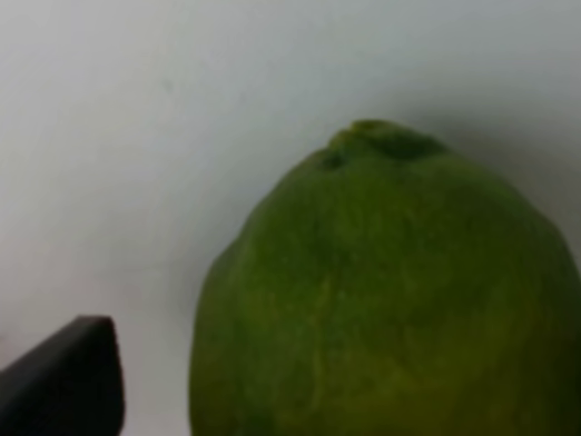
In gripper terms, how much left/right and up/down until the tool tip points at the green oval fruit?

0 mm right / 28 mm up

